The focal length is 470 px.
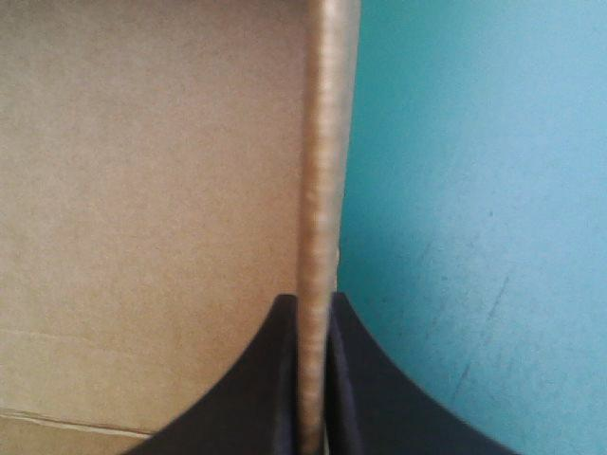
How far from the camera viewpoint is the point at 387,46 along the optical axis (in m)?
0.336

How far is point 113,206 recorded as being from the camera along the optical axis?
0.178 meters

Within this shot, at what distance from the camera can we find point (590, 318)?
0.253 m

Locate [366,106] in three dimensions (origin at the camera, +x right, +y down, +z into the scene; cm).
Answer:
(4.5, -6.9, 32.8)

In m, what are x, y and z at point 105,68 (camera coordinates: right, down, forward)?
(-0.071, -0.049, 0.170)

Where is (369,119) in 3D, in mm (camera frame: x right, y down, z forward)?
(46, -59, 325)

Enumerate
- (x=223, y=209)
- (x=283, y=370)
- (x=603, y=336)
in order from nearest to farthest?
(x=283, y=370) → (x=223, y=209) → (x=603, y=336)

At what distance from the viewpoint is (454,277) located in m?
0.279

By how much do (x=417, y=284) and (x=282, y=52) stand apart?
0.176 meters

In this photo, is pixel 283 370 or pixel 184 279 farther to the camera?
pixel 184 279

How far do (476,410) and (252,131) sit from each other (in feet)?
0.646

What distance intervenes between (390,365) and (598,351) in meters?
0.219

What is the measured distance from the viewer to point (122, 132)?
173 mm

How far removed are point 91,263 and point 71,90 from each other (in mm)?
65

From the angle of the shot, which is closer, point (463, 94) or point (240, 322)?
point (240, 322)

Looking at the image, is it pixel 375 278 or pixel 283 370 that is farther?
pixel 375 278

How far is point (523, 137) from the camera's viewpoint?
29.3 centimetres

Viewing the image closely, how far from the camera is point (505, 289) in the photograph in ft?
0.884

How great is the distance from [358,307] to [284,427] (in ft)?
0.744

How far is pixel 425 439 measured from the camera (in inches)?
2.43

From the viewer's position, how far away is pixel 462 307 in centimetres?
27.3

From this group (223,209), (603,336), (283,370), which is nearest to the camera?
(283,370)
